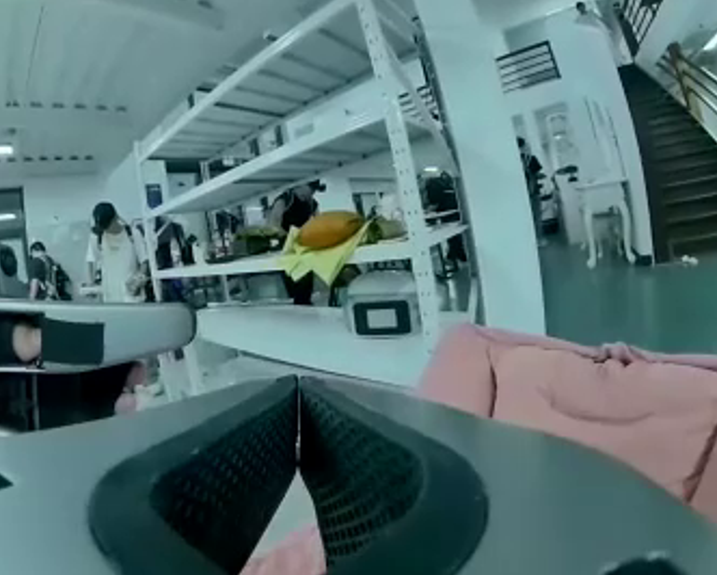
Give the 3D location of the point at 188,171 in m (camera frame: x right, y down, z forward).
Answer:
(-2.775, -1.846, 4.631)

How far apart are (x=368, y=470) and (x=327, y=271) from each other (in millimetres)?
990

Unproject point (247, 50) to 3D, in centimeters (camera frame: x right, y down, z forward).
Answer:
(-89.1, -196.6, 215.2)

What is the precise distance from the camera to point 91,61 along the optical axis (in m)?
1.686

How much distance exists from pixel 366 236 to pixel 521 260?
2.055ft

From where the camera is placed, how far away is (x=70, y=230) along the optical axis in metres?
3.320

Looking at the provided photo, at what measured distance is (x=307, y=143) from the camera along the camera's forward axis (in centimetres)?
103.0

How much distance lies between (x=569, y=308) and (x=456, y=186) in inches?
54.99

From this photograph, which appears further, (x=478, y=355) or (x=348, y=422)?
(x=478, y=355)

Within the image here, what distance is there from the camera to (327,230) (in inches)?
42.02

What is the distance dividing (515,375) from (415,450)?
0.551 meters

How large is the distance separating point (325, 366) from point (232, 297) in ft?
5.315

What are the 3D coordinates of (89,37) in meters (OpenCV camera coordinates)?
(-1.932, -1.757, 1.416)

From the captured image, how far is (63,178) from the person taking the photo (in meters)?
3.181

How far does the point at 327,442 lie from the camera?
101 mm

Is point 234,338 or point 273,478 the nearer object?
point 273,478

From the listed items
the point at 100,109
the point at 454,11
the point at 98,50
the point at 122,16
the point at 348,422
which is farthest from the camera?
the point at 100,109

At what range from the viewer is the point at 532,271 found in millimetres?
1207

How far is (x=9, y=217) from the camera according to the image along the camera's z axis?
278.4 centimetres

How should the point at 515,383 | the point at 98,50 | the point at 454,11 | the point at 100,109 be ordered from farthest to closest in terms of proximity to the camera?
the point at 100,109 → the point at 98,50 → the point at 454,11 → the point at 515,383

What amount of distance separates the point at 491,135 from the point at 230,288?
7.375 ft

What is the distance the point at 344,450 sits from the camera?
9.5 cm

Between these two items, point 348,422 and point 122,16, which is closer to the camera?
point 348,422
